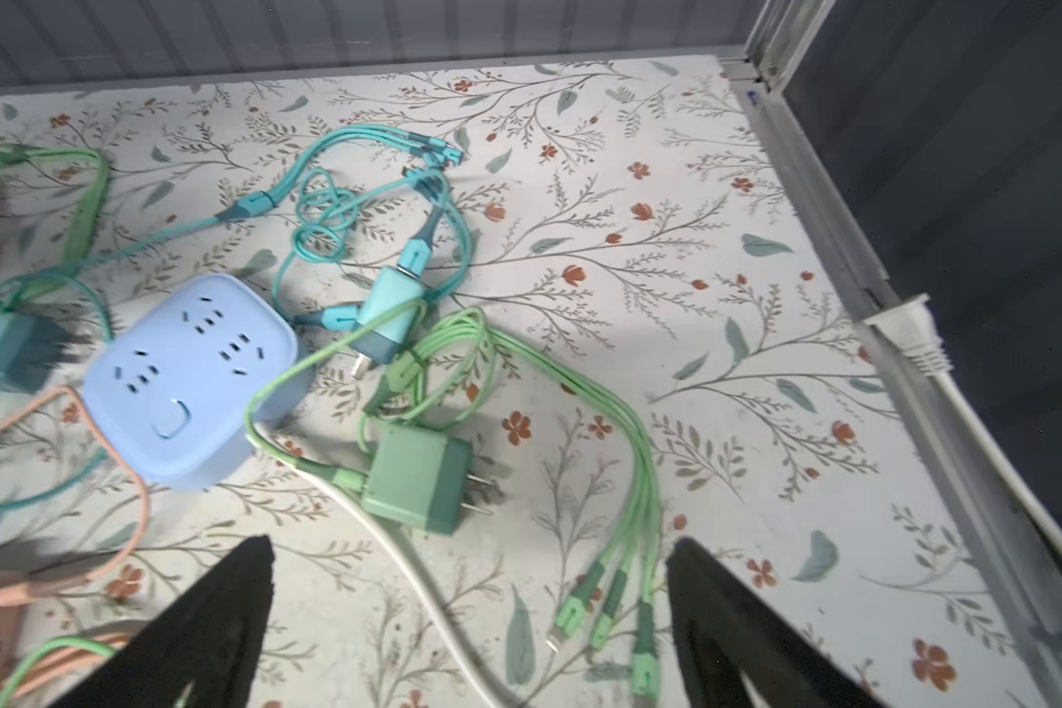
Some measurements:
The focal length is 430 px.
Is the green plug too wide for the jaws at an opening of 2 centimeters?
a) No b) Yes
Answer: b
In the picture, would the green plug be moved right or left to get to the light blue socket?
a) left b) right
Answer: a
